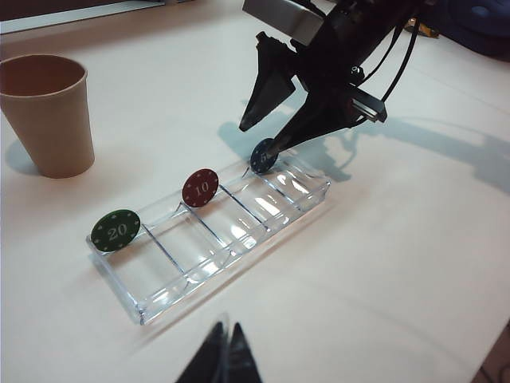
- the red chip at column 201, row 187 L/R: left
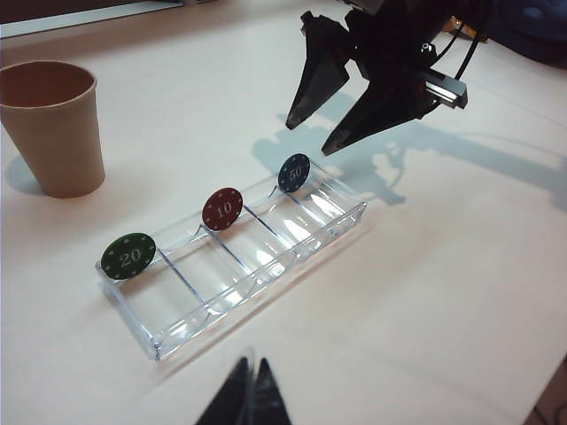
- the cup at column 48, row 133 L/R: left
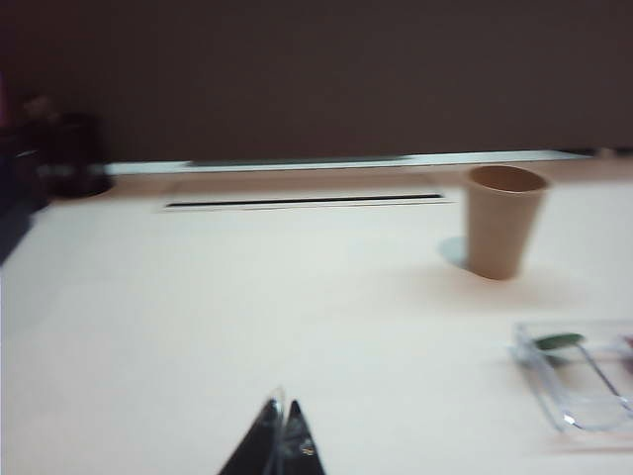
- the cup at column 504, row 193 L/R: right
